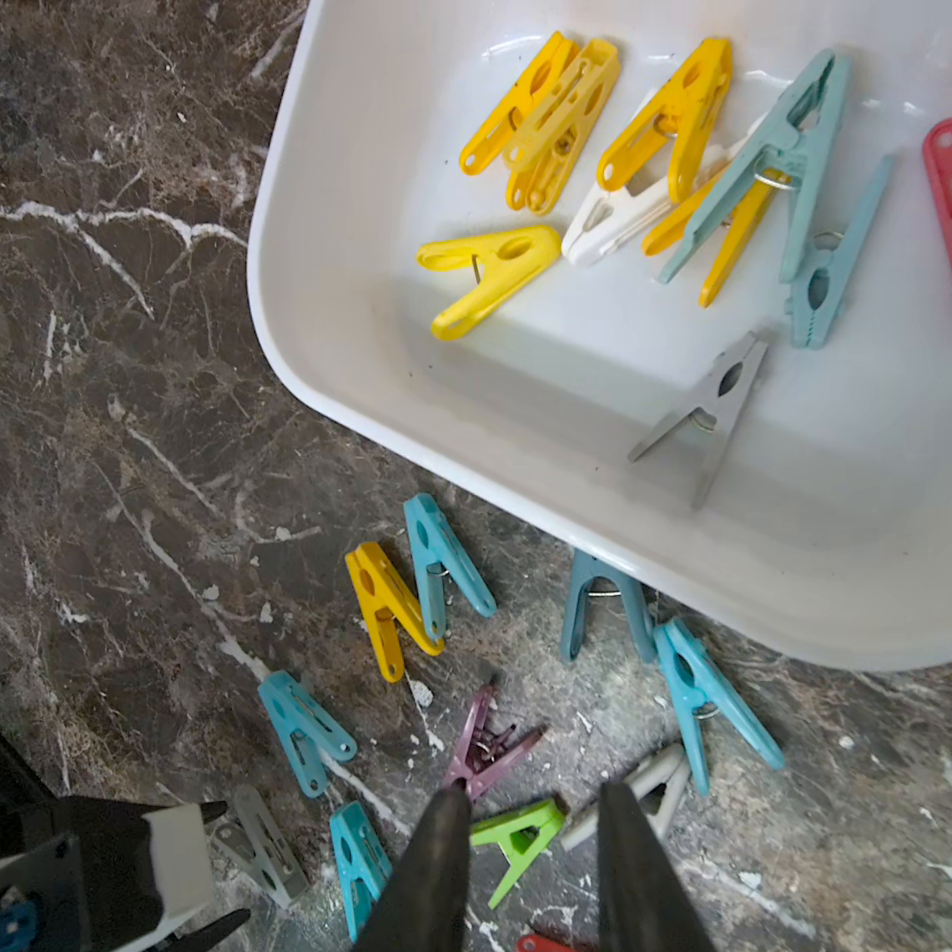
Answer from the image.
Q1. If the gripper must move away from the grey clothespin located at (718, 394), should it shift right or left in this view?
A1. left

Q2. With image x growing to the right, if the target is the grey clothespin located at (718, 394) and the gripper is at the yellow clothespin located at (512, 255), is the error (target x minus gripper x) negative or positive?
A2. positive

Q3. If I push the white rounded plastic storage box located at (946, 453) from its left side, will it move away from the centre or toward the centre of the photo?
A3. away from the centre

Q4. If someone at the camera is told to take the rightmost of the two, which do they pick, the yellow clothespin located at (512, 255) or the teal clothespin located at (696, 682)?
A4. the teal clothespin

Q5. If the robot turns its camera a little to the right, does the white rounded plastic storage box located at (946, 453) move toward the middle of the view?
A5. yes

